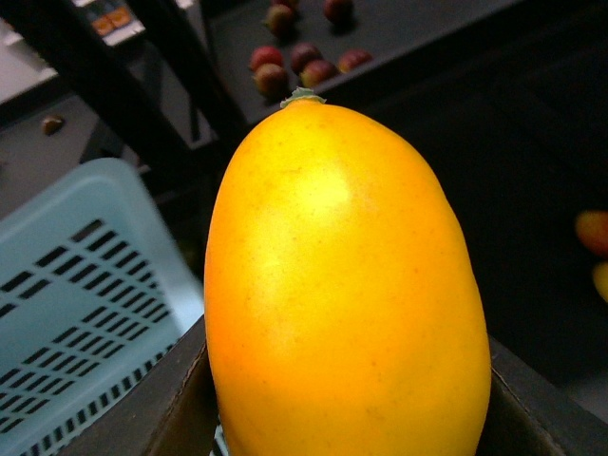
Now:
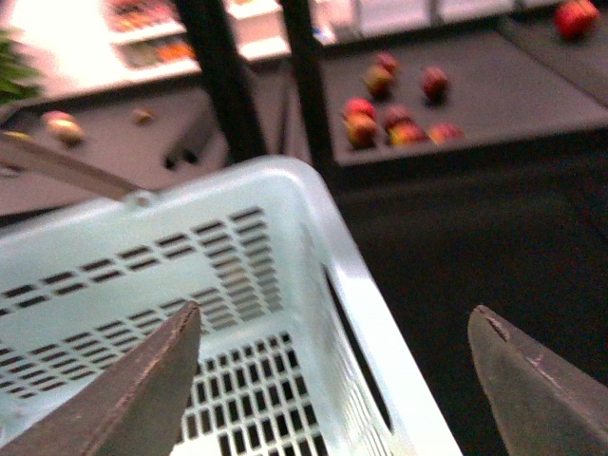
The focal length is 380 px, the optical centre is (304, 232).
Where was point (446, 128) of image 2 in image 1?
[353, 56]
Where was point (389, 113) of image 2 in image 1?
[295, 54]
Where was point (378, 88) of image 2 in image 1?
[281, 29]
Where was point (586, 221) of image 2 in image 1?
[505, 118]
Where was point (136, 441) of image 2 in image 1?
on the gripper
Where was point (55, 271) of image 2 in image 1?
out of view
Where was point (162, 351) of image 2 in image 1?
on the gripper
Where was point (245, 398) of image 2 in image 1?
hidden
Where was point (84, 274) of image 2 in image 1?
out of view
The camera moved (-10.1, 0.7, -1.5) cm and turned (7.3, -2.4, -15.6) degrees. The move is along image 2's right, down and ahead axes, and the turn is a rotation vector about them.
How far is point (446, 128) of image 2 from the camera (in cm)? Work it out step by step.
Match in image 1: (353, 56)
Lens distortion: small
Without the rotation = (353, 56) rotated by (-7.3, 2.4, 15.6) degrees = (404, 131)
Parallax in x = 404 - 446 = -42 px
Pixels from centre = 404 - 304 = 100 px
Depth = (focal length × move right - pixels from centre × move ahead) / parallax = (380 × (-10.1) - 100 × (-1.5)) / (-42) = (-3838 - (-150)) / (-42) = -3688 / (-42) = 87.8 cm
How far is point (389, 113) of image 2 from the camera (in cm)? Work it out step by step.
Match in image 1: (295, 54)
Lens distortion: small
Without the rotation = (295, 54) rotated by (-7.3, 2.4, 15.6) degrees = (350, 115)
Parallax in x = 350 - 389 = -39 px
Pixels from centre = 350 - 304 = 46 px
Depth = (focal length × move right - pixels from centre × move ahead) / parallax = (380 × (-10.1) - 46 × (-1.5)) / (-39) = (-3838 - (-69)) / (-39) = -3769 / (-39) = 96.6 cm
